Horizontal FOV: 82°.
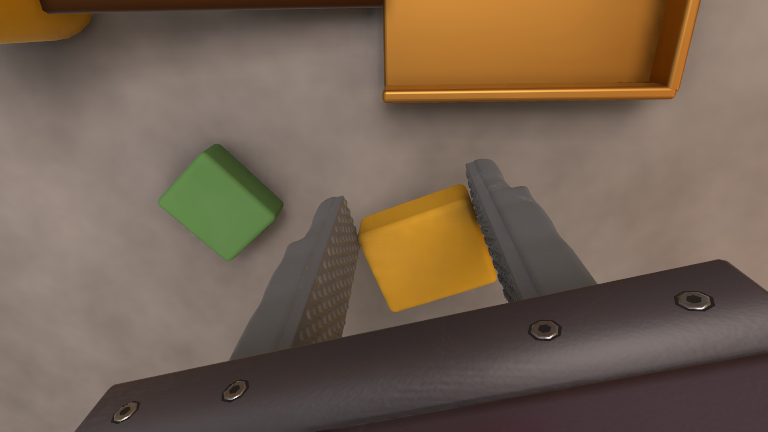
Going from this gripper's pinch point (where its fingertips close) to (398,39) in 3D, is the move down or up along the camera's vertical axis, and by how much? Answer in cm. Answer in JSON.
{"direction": "up", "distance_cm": 7.9}

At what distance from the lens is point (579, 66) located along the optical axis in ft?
0.693

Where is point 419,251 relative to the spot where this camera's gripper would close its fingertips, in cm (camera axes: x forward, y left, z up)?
(0.0, -0.4, -1.9)

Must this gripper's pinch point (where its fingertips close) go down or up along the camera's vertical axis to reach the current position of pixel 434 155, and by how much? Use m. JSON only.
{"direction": "up", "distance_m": 0.028}

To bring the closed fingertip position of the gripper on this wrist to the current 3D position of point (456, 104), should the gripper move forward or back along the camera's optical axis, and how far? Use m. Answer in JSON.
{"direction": "forward", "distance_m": 0.041}

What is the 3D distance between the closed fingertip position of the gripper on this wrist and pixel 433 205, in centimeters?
1.0

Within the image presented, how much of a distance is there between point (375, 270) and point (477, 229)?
0.046m

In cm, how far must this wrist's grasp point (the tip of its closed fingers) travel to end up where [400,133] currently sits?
6.3

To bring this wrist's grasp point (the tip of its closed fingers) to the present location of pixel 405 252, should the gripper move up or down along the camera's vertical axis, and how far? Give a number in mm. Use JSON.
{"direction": "down", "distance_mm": 20}

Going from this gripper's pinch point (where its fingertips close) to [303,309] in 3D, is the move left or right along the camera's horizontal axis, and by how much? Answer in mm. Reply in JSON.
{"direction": "left", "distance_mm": 31}

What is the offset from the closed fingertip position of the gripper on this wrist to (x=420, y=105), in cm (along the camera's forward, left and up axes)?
(4.2, -0.8, 5.2)

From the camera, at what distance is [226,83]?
22.7 cm

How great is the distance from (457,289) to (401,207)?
1.70 inches

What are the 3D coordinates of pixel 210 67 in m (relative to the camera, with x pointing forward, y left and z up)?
(0.225, 0.088, 0.075)

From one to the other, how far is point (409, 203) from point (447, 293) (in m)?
0.043

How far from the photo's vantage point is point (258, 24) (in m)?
0.215

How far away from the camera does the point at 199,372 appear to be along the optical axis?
0.265ft

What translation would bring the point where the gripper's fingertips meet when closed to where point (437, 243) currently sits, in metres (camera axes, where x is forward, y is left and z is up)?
(-0.002, -0.011, -0.016)

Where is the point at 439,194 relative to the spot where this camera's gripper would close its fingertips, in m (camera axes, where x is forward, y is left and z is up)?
(0.005, -0.013, 0.005)

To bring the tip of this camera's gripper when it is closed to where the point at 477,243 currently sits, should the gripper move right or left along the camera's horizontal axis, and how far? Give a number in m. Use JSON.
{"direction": "right", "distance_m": 0.027}
